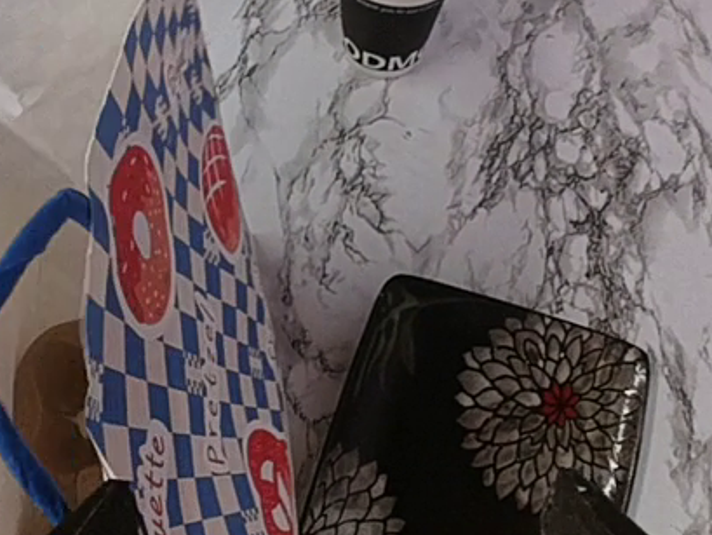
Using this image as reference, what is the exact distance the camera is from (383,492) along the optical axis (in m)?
0.34

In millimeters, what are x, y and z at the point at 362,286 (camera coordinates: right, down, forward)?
(5, 13, 397)

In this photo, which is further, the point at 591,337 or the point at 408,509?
the point at 591,337

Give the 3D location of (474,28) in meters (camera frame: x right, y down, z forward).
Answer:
(0.104, -0.205, 0.486)

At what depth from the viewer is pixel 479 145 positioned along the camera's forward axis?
443 millimetres

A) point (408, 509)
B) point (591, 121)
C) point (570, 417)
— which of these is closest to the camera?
point (408, 509)

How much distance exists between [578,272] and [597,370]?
7.6 cm

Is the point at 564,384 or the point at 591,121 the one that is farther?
the point at 591,121

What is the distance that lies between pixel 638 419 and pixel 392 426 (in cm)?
16.1

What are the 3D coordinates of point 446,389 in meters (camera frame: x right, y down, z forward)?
(0.056, 0.076, 0.368)

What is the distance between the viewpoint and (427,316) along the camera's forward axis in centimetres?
37.7

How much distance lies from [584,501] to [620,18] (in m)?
0.56

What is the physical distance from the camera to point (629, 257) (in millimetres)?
422

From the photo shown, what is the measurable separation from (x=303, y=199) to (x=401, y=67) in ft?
0.43

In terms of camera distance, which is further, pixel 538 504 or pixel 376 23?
pixel 376 23

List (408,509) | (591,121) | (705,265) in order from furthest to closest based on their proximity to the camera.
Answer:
(591,121), (705,265), (408,509)

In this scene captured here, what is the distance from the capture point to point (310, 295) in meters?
0.39

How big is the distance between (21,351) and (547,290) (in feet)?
1.16

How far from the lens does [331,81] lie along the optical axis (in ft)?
1.49

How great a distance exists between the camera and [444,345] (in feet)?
1.24

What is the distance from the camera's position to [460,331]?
0.38 m

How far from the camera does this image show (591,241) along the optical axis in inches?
16.67

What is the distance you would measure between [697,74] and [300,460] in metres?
0.49
